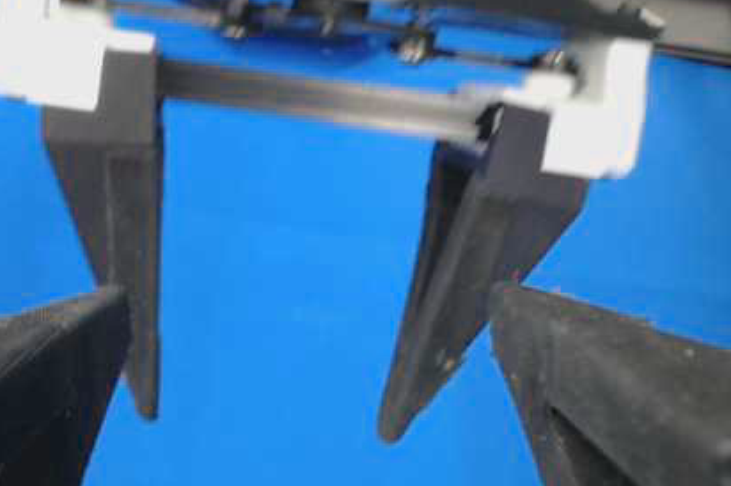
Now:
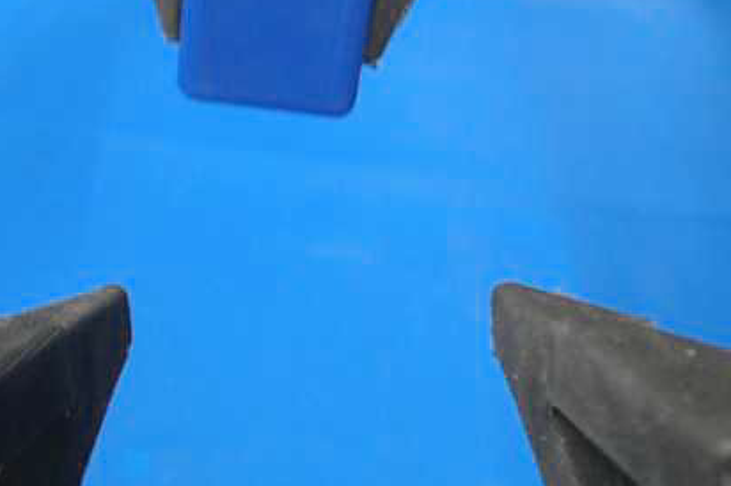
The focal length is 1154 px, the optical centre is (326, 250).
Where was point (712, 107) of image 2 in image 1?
[679, 186]
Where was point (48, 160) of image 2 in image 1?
[35, 223]
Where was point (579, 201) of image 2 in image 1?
[550, 274]
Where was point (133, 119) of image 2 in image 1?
hidden
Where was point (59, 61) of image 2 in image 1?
hidden
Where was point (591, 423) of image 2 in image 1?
on the gripper
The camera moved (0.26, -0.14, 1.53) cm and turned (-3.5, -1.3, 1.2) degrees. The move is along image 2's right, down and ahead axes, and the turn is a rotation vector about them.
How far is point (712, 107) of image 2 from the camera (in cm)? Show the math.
In image 1: (679, 186)
Lens distortion: small
With the camera's turn undone = (679, 186) rotated by (3.5, 1.3, -1.2) degrees = (708, 106)
Shift in x = 708 - 712 = -4 px, too small to triangulate
Depth by eye ≈ 66.3 cm
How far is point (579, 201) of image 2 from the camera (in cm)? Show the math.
In image 1: (550, 274)
Lens distortion: small
With the camera's turn undone = (550, 274) rotated by (3.5, 1.3, -1.2) degrees = (577, 198)
Shift in y = 198 - 201 = -3 px, too small to triangulate
Depth by eye ≈ 59.3 cm
